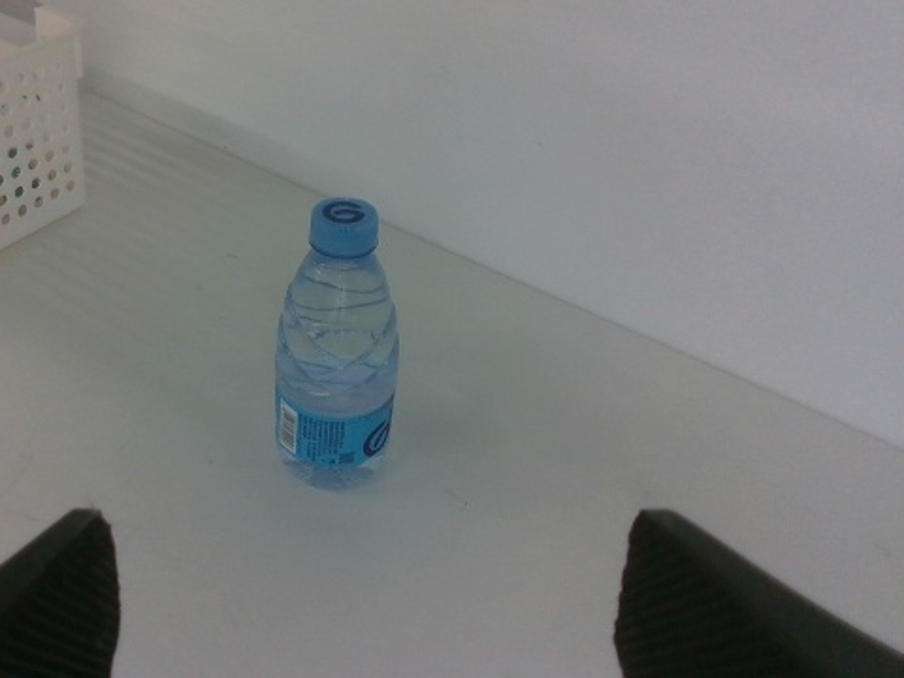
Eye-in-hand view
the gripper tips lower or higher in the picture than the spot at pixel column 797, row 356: lower
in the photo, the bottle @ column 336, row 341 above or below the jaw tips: above
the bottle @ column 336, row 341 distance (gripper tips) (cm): 29
